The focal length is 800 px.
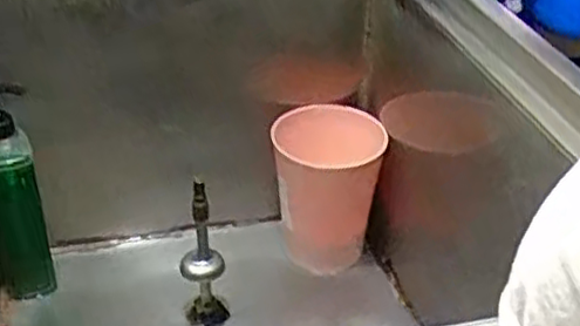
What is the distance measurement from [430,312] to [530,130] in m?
0.267

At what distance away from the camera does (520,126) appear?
2.877 feet

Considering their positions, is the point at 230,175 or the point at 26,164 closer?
the point at 26,164

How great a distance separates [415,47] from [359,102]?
16.7 cm

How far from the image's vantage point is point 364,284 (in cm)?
104.9

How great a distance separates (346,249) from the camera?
1075 millimetres

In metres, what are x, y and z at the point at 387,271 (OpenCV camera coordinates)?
(0.126, 0.140, 1.032)

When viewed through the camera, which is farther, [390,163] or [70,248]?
[70,248]

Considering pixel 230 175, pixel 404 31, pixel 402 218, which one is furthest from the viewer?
pixel 230 175

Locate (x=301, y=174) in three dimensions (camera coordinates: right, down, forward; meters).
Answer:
(0.015, 0.014, 1.006)

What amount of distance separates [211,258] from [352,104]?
296mm

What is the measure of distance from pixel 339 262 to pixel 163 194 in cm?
44.5

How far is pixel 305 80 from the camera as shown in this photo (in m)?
1.194

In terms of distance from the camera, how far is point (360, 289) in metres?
1.052

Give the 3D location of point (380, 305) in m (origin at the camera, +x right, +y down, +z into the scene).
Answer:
(0.114, 0.180, 1.011)

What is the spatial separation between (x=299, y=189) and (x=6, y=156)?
0.359m

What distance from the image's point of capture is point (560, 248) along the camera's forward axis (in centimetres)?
25.5

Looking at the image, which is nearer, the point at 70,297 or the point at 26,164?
the point at 26,164

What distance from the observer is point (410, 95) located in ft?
3.307

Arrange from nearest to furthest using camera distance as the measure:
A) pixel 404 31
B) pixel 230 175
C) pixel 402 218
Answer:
pixel 404 31, pixel 402 218, pixel 230 175

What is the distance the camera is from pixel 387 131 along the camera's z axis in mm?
991

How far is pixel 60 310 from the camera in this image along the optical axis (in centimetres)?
102.6

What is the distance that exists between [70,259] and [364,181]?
1.341ft
